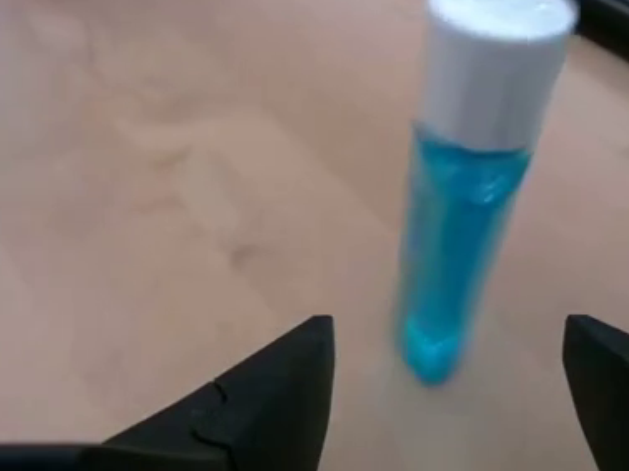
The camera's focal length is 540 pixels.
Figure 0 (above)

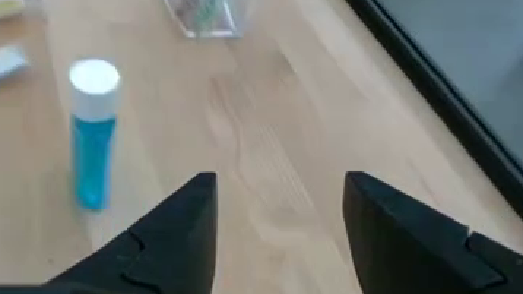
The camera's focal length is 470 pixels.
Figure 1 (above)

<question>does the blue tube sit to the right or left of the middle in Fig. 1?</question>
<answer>left</answer>
